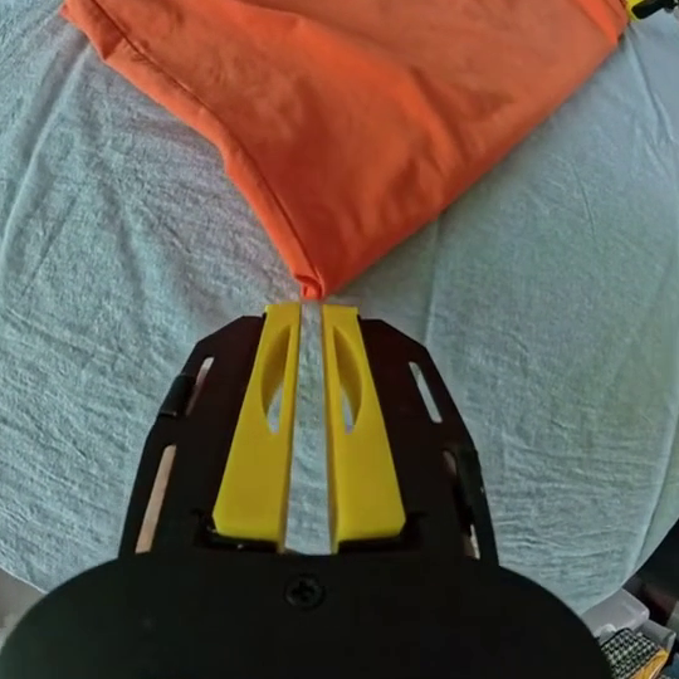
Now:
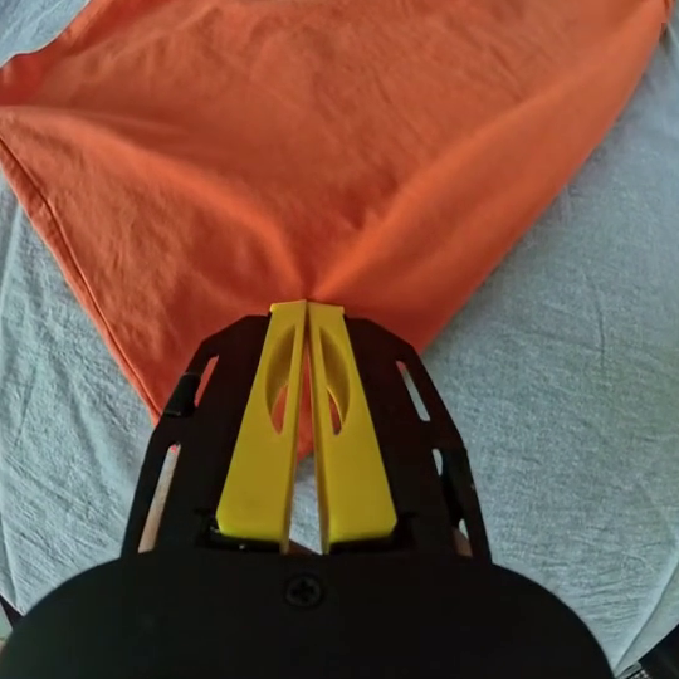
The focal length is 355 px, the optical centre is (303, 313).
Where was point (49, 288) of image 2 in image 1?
[111, 123]
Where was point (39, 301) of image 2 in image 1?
[95, 134]
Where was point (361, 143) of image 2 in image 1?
[418, 49]
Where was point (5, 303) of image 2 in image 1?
[47, 140]
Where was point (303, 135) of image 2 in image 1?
[375, 35]
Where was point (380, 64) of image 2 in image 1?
[426, 8]
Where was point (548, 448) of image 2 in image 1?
[564, 284]
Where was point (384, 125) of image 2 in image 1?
[432, 42]
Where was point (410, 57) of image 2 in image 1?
[446, 9]
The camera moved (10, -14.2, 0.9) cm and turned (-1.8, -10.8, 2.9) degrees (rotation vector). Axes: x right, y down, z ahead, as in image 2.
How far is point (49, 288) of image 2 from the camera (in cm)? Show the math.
In image 1: (111, 123)
Lens distortion: too large to triangulate
Depth ~ 26.6 cm
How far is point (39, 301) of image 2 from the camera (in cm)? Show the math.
In image 1: (95, 134)
Lens distortion: too large to triangulate
Depth ~ 26.6 cm
